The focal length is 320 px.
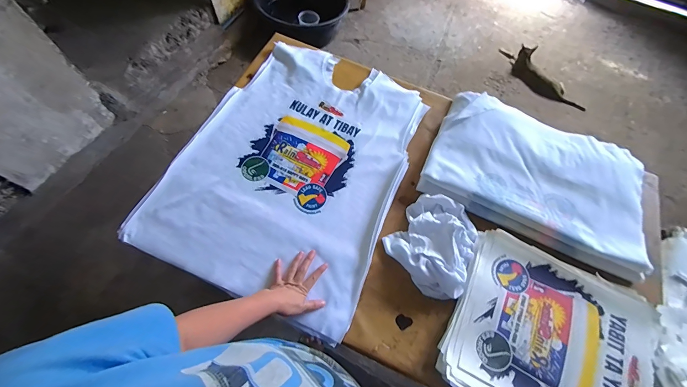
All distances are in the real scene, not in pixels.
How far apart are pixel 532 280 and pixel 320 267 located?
47.9 cm

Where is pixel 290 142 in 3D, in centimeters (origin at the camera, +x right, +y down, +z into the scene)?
(-14.2, -13.5, 85.1)

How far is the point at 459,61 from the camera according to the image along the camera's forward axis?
2.280 metres

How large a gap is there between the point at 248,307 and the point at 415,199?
1.571 ft

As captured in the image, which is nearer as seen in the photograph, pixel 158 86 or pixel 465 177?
pixel 465 177

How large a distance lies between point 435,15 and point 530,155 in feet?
6.923

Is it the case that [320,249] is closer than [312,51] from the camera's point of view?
Yes

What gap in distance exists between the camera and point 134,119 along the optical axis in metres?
1.750

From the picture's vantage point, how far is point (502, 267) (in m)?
0.727

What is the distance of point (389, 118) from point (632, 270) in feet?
2.248

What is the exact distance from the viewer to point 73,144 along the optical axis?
153.6 centimetres

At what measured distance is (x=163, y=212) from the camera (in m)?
0.742

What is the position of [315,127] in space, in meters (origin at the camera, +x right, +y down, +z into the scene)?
(-0.079, -0.181, 0.883)

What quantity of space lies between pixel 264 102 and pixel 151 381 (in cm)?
79.4

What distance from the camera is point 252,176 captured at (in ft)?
2.626

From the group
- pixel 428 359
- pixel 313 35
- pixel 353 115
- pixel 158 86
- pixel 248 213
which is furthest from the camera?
pixel 313 35

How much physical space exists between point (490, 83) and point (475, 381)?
81.50 inches

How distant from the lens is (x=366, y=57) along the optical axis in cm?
222.5

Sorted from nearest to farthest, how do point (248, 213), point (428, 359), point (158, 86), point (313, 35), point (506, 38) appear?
point (428, 359) → point (248, 213) → point (158, 86) → point (313, 35) → point (506, 38)

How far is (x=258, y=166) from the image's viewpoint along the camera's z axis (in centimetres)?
81.5

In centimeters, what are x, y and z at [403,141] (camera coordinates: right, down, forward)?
(16.6, -14.4, 87.8)

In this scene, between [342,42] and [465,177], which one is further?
[342,42]

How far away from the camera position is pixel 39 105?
4.339ft
